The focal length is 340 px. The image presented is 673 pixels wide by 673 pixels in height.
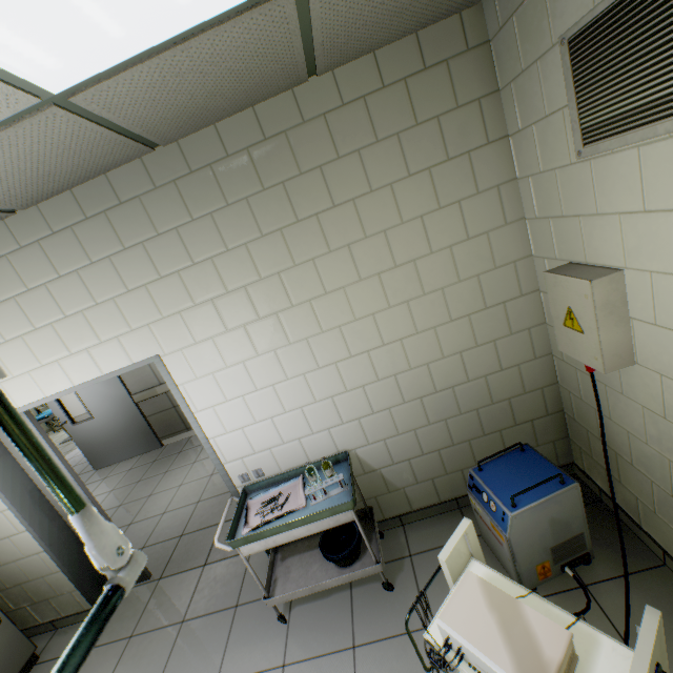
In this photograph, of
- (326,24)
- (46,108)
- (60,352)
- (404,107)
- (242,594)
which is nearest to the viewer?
(46,108)

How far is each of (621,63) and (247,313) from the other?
2161 mm

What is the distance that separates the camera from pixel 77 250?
7.26 ft

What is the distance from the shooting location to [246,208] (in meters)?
2.14

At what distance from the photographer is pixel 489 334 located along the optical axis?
241 centimetres

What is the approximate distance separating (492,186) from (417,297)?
32.1 inches

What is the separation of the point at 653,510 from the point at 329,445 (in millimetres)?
2037

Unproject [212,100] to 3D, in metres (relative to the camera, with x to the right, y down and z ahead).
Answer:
(-0.63, -1.21, 1.73)

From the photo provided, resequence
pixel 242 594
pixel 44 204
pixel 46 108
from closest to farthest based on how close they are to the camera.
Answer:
pixel 46 108
pixel 44 204
pixel 242 594

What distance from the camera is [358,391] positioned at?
8.32 ft

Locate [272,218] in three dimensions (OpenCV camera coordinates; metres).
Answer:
(-0.41, -0.76, 2.16)

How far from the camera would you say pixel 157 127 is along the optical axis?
1.77m

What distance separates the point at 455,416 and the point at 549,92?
2.05 m

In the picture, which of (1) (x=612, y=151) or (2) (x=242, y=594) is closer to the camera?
(1) (x=612, y=151)

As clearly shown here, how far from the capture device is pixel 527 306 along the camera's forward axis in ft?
7.70

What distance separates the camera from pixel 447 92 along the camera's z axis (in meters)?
1.96

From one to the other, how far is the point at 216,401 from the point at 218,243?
45.8 inches

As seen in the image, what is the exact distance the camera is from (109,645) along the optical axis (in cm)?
288

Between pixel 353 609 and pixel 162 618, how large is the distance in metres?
1.79

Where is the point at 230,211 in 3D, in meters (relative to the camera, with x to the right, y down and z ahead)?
(-0.67, -0.79, 2.15)

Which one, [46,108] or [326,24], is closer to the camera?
[46,108]

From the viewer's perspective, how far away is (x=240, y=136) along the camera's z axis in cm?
202
